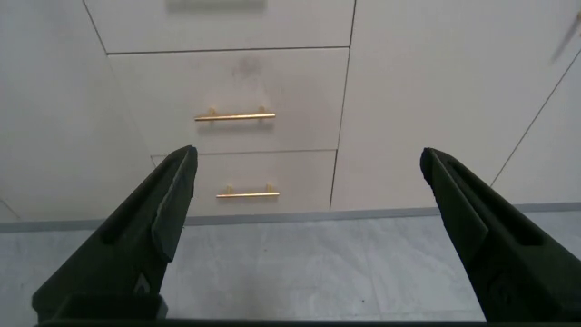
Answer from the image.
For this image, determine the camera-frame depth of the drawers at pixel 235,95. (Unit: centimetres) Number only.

54.4

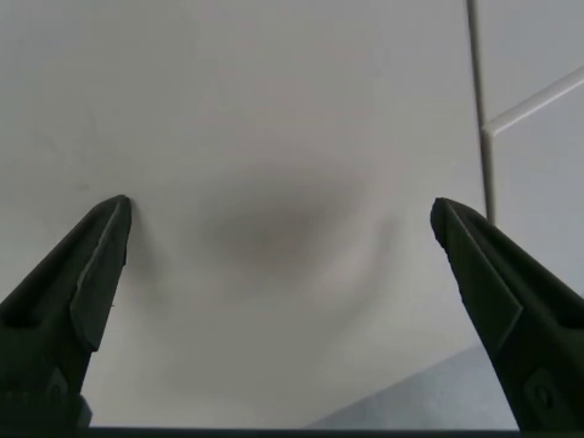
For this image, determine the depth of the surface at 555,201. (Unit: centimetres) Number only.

21.2

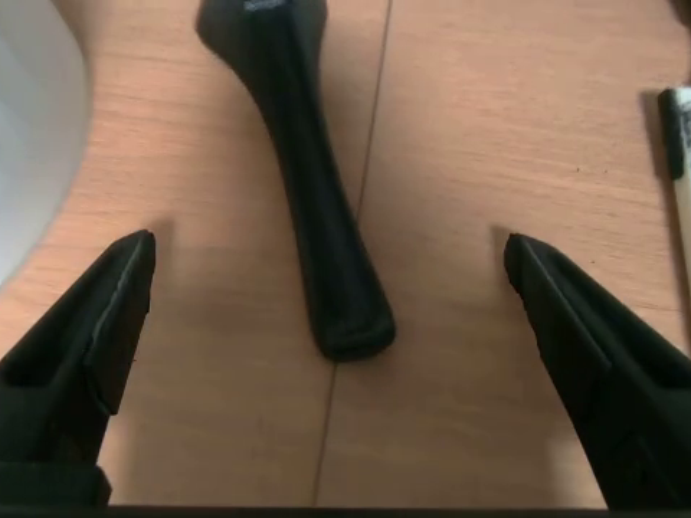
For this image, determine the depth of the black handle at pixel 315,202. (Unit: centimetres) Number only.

13.4

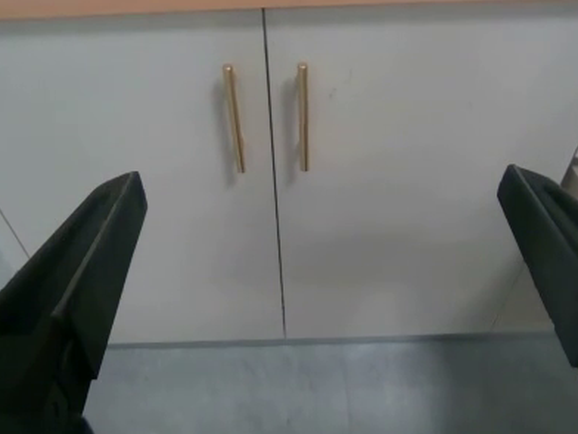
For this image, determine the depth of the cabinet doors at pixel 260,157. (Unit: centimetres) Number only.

61.9

